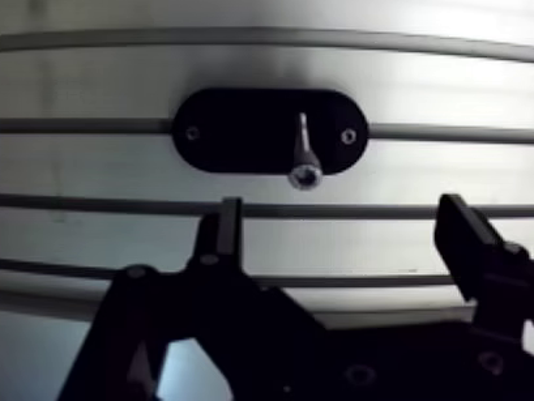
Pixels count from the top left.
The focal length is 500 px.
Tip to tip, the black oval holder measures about 4.1 in.
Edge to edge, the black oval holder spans 1.8 in.
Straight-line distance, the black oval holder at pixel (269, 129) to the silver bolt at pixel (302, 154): 1.4 in.
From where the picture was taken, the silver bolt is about 9.0 in away.
